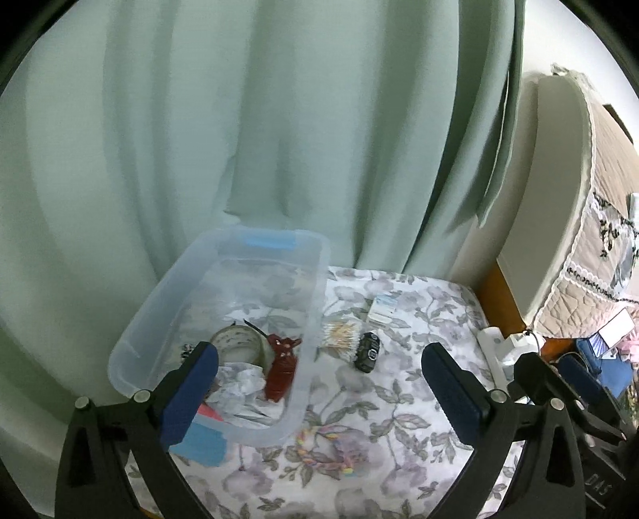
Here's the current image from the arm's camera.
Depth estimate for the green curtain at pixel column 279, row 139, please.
Somewhere near 35.5 cm.
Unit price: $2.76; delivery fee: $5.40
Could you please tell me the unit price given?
$2.76
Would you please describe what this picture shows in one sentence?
A robot's black grippers are positioned near a clear plastic bin of small items on a flower-patterned surface, with a pale green curtain behind and a beige padded sofa or chair to the right.
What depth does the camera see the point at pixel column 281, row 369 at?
The depth is 30.9 cm.
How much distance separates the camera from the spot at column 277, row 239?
It's roughly 38.2 cm from the lens.
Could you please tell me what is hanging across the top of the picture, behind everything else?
It is a pale green curtain.
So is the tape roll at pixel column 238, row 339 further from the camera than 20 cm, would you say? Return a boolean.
True
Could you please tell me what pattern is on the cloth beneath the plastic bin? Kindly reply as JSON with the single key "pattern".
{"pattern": "floral"}
